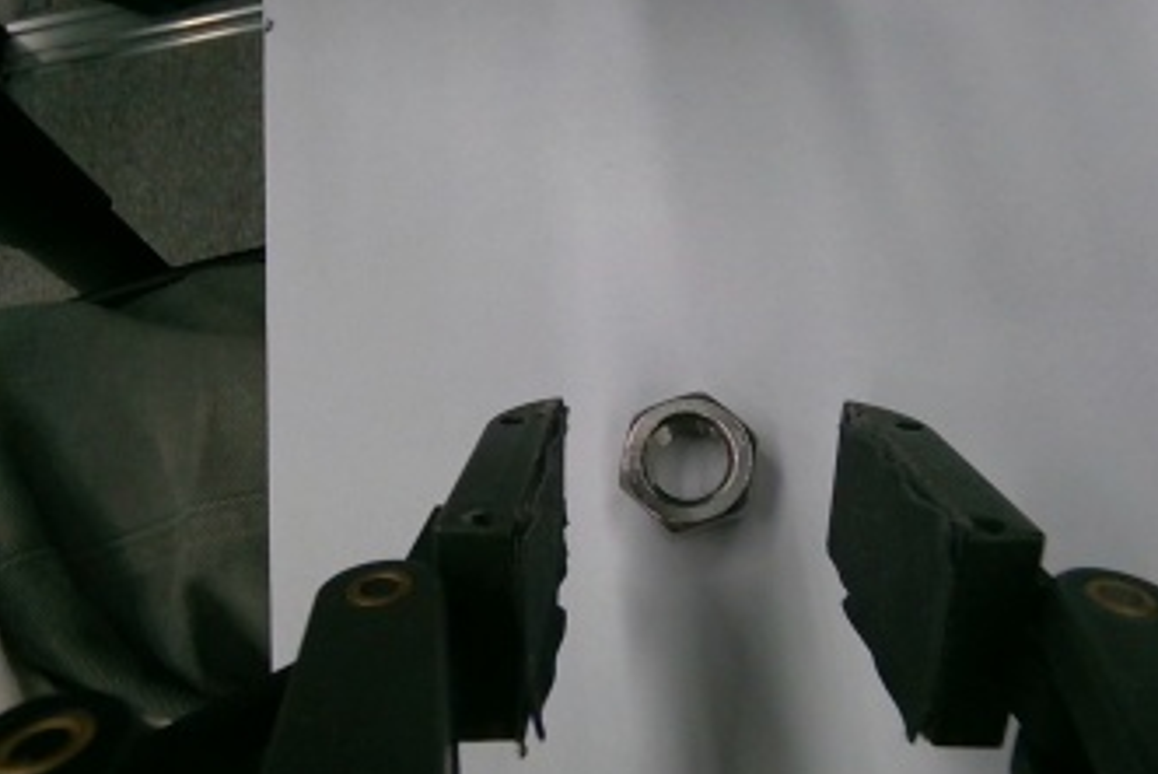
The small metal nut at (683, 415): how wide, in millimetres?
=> About 22mm.
